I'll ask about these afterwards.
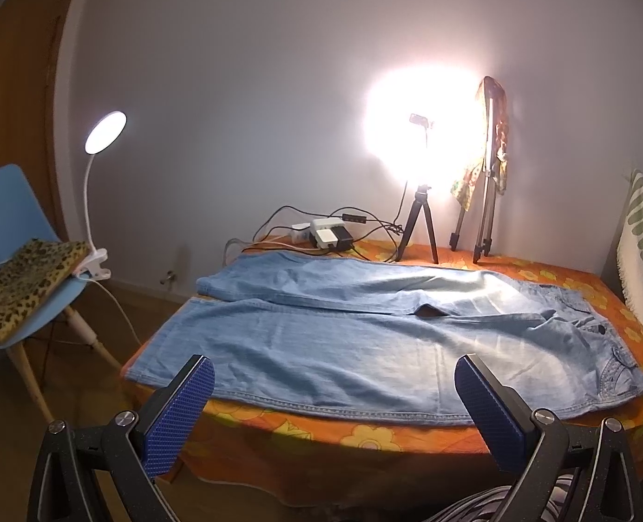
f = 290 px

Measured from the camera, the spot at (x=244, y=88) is 749 mm away.
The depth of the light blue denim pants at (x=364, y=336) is 461 mm.
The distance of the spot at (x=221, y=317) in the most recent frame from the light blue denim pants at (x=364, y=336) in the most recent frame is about 258 mm.
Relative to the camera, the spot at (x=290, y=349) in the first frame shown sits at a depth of 430 mm.
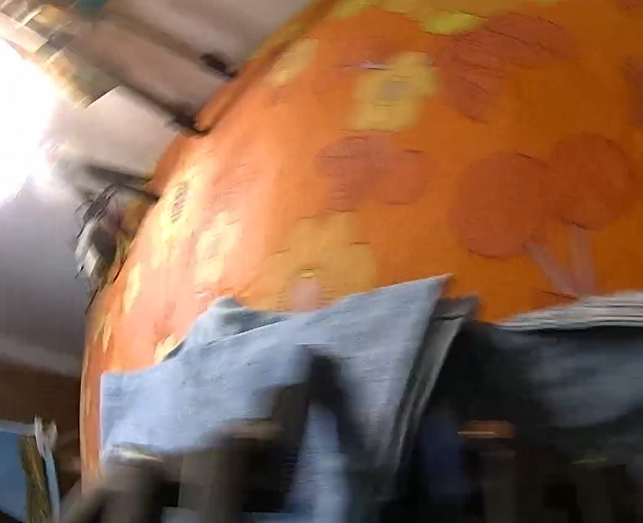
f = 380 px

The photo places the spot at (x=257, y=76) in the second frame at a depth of 430 mm.
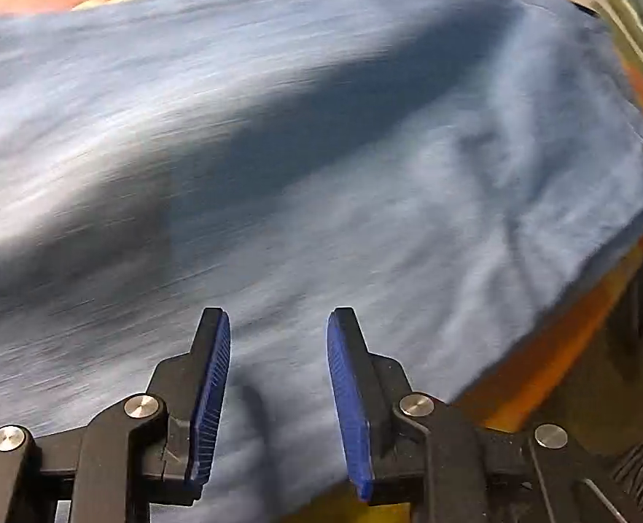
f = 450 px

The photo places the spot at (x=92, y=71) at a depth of 162 mm.
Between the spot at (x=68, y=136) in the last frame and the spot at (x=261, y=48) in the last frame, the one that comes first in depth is the spot at (x=68, y=136) in the last frame.
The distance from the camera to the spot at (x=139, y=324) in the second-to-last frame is 446 mm.
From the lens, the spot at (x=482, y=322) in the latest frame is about 178 mm away.
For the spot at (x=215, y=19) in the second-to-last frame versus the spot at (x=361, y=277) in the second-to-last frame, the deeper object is the spot at (x=215, y=19) in the second-to-last frame.
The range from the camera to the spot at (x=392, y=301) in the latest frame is 168 mm.
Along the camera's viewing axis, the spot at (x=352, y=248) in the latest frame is 172 mm out.
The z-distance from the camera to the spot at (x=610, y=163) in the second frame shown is 123 mm.
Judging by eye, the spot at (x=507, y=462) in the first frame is 56 mm from the camera.
